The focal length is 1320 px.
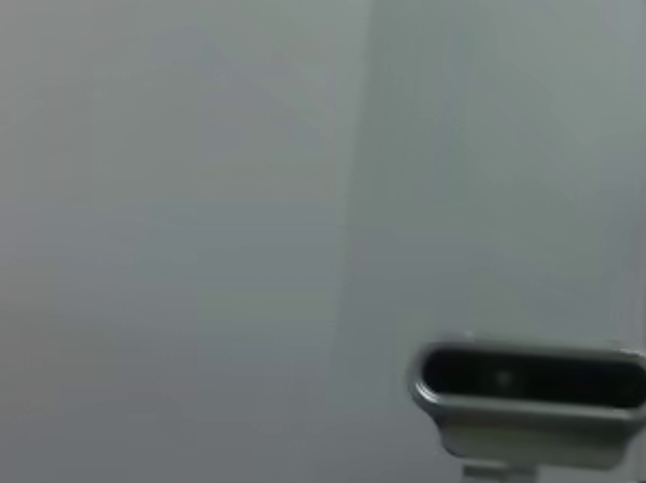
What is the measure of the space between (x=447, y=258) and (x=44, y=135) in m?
0.597

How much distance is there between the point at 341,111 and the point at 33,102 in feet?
0.733

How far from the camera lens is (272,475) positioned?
0.896 metres

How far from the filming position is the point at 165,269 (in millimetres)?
926

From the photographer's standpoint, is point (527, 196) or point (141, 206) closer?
point (141, 206)

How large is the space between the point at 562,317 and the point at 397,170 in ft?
0.784

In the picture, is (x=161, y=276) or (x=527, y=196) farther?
(x=527, y=196)

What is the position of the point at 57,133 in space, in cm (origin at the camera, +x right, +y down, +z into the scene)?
(-19.1, -7.8, 94.6)

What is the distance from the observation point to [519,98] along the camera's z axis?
1.470 m

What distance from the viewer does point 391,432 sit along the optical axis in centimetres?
139.2

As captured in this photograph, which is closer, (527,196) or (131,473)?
(131,473)

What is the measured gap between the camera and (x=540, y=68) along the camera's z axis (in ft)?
4.851

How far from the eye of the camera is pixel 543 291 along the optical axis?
4.660ft

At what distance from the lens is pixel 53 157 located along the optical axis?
94.1cm

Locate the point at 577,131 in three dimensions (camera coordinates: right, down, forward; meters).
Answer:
(0.282, -0.123, 1.460)

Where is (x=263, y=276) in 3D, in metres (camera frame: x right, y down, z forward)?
(-0.042, 0.024, 0.931)

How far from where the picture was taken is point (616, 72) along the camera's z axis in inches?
58.06

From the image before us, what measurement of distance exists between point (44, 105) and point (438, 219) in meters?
0.594

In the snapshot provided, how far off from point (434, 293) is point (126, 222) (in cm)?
55.7

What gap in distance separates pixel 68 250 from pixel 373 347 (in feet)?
1.809

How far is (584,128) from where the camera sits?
4.791ft
